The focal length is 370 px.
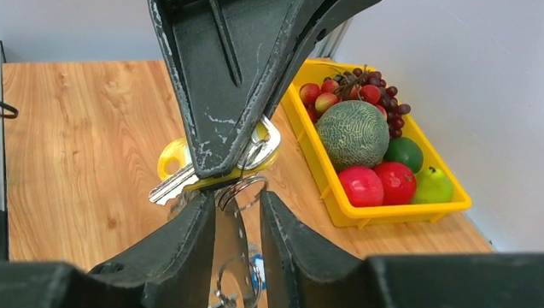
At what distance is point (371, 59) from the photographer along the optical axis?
2.843 ft

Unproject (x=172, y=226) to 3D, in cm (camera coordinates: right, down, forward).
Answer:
(-2.8, 2.0, 10.1)

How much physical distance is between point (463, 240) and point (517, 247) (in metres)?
0.089

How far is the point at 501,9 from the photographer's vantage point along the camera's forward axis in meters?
0.628

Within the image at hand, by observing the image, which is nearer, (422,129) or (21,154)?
(21,154)

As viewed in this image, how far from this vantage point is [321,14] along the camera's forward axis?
0.505ft

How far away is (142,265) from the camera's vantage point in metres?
0.073

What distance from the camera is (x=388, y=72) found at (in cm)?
82.8

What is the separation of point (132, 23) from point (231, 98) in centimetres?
64.3

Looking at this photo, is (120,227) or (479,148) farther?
(479,148)

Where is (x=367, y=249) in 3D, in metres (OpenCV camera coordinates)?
(0.143, 0.144, 0.567)

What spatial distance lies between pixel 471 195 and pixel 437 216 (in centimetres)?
12.9

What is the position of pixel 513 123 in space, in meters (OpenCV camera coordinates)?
(0.396, -0.050, 0.635)

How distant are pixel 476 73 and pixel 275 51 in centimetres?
65.7

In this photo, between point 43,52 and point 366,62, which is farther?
point 366,62

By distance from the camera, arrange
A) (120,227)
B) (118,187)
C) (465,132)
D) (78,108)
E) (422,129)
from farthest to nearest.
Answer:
(422,129) → (465,132) → (78,108) → (118,187) → (120,227)

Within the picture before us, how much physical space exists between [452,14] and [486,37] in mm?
79

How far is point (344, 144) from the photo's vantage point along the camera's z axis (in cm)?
58.1

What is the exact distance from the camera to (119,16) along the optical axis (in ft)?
2.182

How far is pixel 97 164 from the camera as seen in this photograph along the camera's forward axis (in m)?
0.507

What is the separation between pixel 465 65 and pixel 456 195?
23.9 centimetres

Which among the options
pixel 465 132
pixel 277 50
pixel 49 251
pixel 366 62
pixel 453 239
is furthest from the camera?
pixel 366 62

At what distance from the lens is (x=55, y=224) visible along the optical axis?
0.429 m
